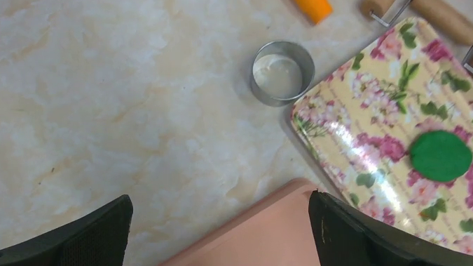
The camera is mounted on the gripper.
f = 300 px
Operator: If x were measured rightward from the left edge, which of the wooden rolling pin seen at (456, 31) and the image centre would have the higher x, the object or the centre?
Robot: the object
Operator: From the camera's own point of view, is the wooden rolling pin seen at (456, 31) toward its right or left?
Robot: right
